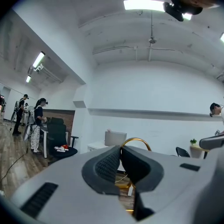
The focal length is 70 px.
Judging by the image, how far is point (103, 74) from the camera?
1.858 metres

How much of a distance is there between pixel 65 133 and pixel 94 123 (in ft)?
2.688

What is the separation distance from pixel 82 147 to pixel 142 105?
1725 mm

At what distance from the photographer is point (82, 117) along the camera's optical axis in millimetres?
1642

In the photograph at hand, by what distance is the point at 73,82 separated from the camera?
94.40 inches

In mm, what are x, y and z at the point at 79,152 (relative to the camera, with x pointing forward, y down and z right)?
(1432, 988, -828)

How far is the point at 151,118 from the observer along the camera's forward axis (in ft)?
4.223

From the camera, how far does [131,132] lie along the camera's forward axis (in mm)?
1359

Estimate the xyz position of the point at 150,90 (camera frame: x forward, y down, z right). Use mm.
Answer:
(1288, -482, 860)

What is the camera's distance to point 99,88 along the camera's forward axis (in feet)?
5.743

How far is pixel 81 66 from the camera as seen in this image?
1.436 metres

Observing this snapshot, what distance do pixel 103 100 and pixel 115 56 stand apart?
150.1 cm

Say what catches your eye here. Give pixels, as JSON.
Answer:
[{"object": "gold hook", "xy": [135, 139]}]

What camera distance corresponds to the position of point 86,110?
1701 millimetres

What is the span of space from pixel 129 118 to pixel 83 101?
3.846 feet

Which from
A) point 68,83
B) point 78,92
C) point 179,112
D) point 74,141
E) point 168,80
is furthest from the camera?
point 68,83

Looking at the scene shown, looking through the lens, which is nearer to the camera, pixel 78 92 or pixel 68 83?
pixel 78 92

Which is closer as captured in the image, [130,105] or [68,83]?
[130,105]
